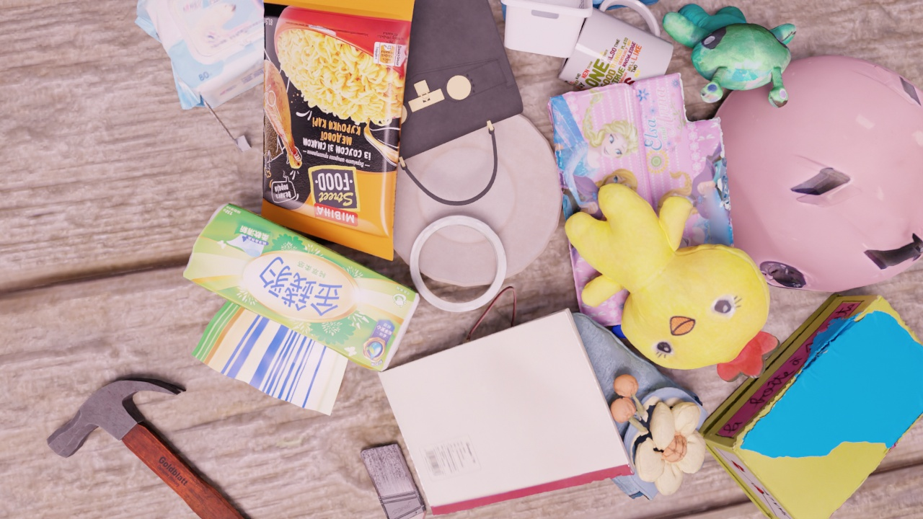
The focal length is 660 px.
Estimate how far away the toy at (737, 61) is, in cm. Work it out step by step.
Edges: (663, 28), (795, 28)
True size: about 12.9 cm
Size in pixels = 795 - 663 = 132 px
Depth = focal length * true size / size in pixels = 660 * 12.9 / 132 = 64.5 cm
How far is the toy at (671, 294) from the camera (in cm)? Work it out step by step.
Edges: (579, 212), (757, 377)
True size: about 21.7 cm
Size in pixels = sqrt((757 - 579)^2 + (377 - 212)^2) = 243 px
Depth = focal length * true size / size in pixels = 660 * 21.7 / 243 = 58.9 cm
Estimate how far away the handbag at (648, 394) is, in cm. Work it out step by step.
Edges: (588, 316), (633, 498)
True size: about 17.5 cm
Size in pixels = sqrt((633 - 588)^2 + (498 - 316)^2) = 187 px
Depth = focal length * true size / size in pixels = 660 * 17.5 / 187 = 61.8 cm
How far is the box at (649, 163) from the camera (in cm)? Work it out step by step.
Edges: (586, 89), (619, 323)
True size: about 22.7 cm
Size in pixels = sqrt((619 - 586)^2 + (323 - 89)^2) = 236 px
Depth = focal length * true size / size in pixels = 660 * 22.7 / 236 = 63.5 cm
